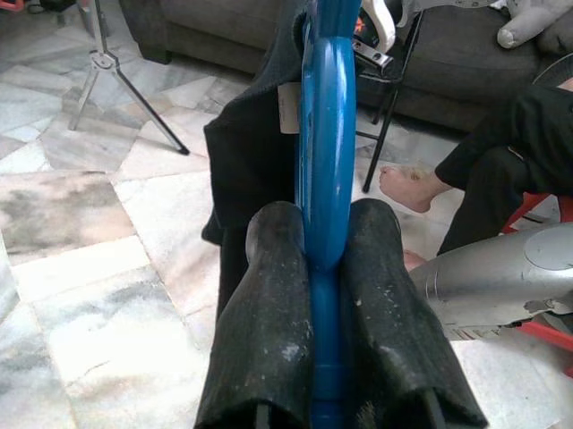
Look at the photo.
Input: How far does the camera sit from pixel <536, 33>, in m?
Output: From the viewpoint of this photo, pixel <536, 33> is 1.255 m away.
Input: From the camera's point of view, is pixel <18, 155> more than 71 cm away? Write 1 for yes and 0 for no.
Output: 1
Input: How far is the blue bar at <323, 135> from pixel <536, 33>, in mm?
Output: Pixel <536, 33> lies at a distance from the blue bar at <323, 135> of about 1595 mm.
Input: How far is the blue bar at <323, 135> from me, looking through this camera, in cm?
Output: The range from the camera to the blue bar at <323, 135> is 6.9 cm.
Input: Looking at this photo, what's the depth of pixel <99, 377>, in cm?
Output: Pixel <99, 377> sits 80.1 cm from the camera.
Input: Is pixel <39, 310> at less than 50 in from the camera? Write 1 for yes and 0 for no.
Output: 1
